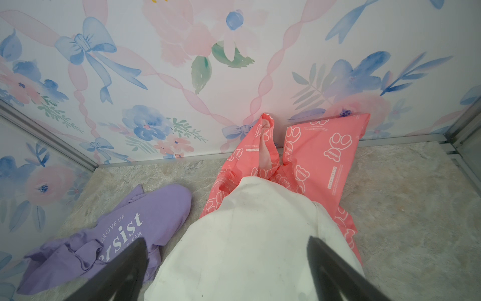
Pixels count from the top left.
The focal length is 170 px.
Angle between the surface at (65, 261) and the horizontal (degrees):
9
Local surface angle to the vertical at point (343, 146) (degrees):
81
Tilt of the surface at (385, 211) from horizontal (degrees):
0
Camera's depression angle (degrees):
51
